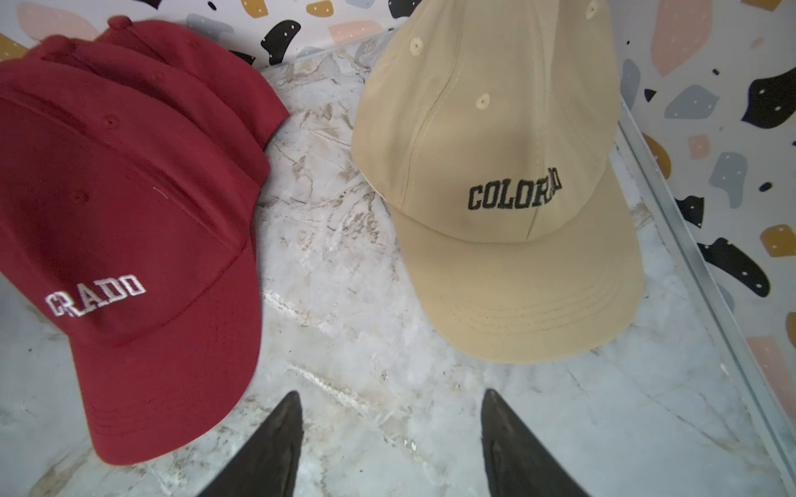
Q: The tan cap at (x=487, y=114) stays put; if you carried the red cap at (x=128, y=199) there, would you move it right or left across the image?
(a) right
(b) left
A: a
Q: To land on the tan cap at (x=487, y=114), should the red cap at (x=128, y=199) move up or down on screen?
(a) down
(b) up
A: b
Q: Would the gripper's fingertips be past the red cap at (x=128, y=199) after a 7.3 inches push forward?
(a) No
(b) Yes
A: b
